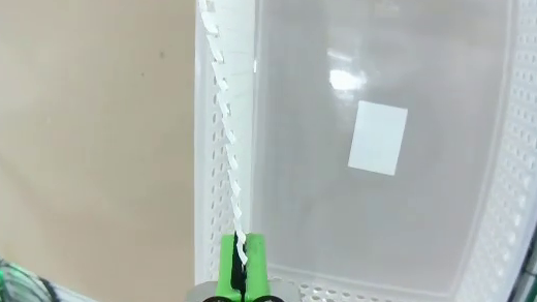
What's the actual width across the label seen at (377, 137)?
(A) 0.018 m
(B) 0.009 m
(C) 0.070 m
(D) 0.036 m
D
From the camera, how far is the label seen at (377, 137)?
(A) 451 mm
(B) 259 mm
B
